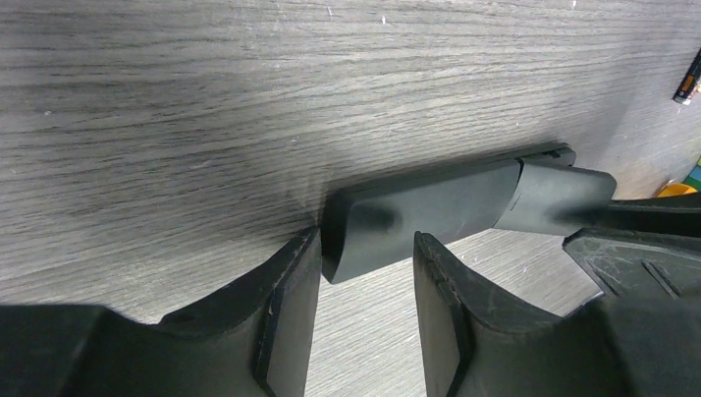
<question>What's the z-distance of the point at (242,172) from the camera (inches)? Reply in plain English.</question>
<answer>Measured from the camera, the point at (242,172) is 4.8 in away.</answer>
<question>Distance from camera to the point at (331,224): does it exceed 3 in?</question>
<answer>Yep</answer>
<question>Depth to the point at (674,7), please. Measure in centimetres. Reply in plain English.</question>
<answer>In camera coordinates, the point at (674,7) has a depth of 21.3 cm.</answer>
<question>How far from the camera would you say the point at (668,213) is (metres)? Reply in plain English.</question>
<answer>From the viewpoint of this photo, the point at (668,213) is 0.210 m away.</answer>
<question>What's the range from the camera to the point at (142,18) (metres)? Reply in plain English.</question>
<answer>From the viewpoint of this photo, the point at (142,18) is 0.087 m away.</answer>
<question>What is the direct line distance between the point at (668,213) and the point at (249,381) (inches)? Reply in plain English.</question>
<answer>Taking depth into account, the point at (668,213) and the point at (249,381) are 9.1 in apart.</answer>
